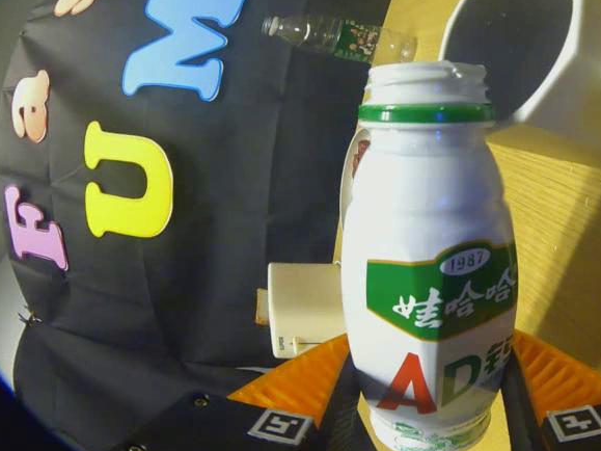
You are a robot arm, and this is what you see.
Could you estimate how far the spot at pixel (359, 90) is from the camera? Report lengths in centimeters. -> I'd estimate 72.6 centimeters.
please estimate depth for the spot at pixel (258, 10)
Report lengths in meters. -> About 0.656 meters.
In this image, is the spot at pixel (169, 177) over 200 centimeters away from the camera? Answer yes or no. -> no
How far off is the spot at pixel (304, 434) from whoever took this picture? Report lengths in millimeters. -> That's 74 millimeters.
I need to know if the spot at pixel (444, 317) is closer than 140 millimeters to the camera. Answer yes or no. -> yes
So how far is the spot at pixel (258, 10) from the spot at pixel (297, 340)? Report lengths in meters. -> Around 0.781 meters.
